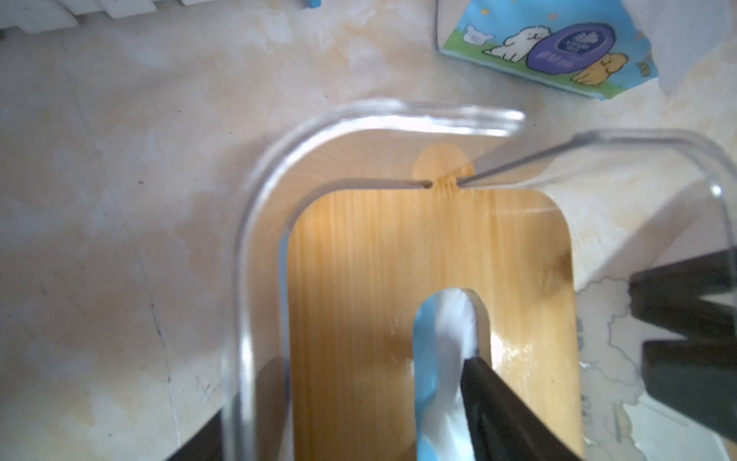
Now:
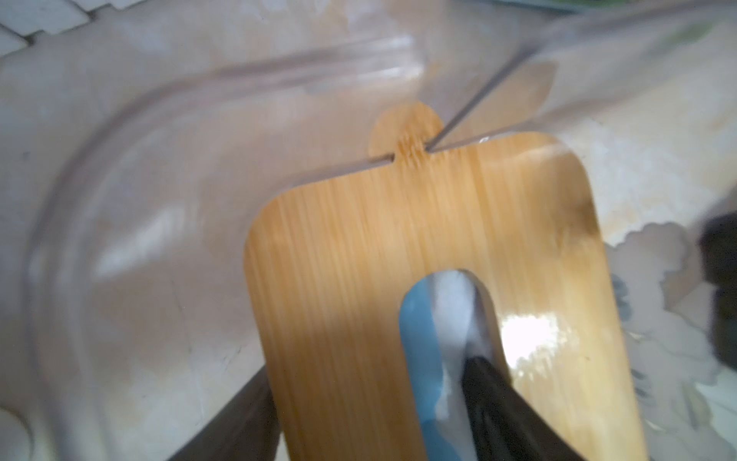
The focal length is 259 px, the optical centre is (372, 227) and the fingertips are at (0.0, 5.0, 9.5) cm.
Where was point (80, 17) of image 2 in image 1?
[68, 20]
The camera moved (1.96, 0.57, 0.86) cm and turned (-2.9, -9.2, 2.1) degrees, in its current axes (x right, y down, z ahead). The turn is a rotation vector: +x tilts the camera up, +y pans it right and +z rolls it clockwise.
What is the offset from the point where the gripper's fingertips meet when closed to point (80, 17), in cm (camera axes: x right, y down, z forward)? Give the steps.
Match in image 1: (68, 20)
Lens distortion: small
Corrected for the turn = (68, 20) rotated by (2.9, 9.2, -2.1) degrees = (137, 42)
Disparity in x = 137 - 80 = 57 px
Pixels from centre = 137 - 372 = -235 px
Depth = (focal length * move right - pixels from centre * move ahead) / disparity = (259 * 1.96 - (-235) * 0.86) / 57 = (507.64 - (-202.1)) / 57 = 709.74 / 57 = 12.5 cm
Right of the camera ≈ -14.1 cm
Down from the camera ≈ -9.5 cm
From the fingertips = (right, down, depth) - fingertips = (-14.1, -9.5, 12.5) - (0.0, 5.0, 9.5) = (-14.1, -14.5, 3.0) cm
Is that point where the fingertips would close? no
